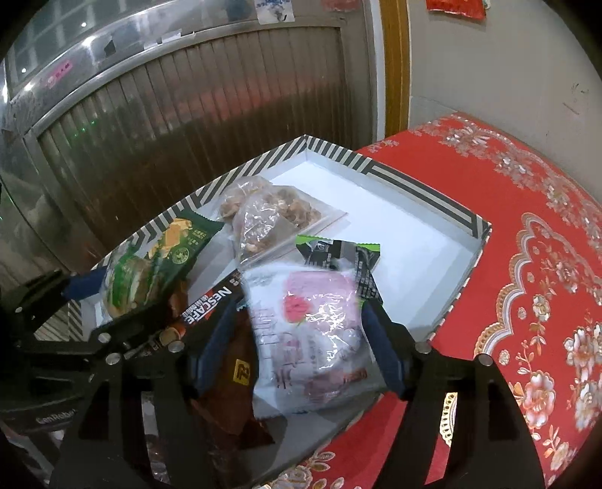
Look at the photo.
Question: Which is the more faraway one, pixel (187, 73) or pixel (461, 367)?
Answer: pixel (187, 73)

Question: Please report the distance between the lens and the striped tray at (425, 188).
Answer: 17.1 cm

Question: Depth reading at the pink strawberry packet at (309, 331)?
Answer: 10.3 cm

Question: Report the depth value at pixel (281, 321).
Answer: 10.6 cm

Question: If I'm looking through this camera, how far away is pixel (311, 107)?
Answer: 43.4 cm

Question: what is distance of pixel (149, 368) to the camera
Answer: 6.1 cm

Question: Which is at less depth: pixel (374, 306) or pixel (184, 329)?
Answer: pixel (374, 306)

